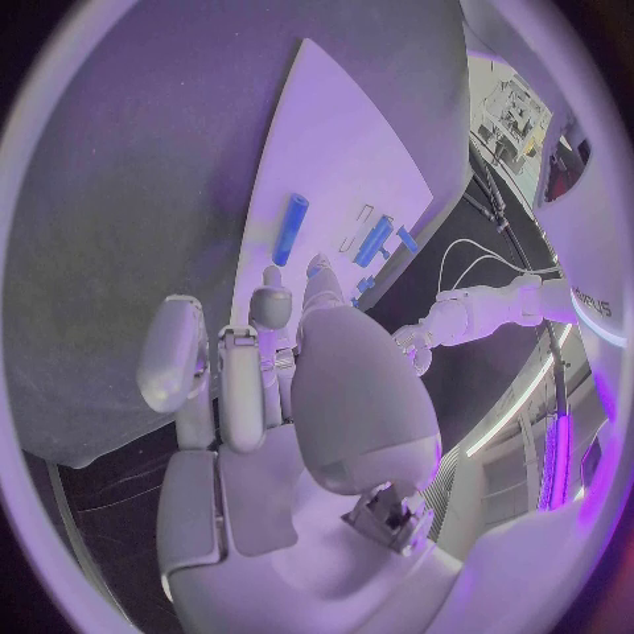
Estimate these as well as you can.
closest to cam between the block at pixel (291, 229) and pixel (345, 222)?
block at pixel (291, 229)
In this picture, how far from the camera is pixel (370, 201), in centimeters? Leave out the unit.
19
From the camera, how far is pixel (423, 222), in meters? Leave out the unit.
0.40
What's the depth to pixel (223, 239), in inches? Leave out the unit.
5
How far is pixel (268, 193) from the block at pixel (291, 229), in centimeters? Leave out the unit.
3
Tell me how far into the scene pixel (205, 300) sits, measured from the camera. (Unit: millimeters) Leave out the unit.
144
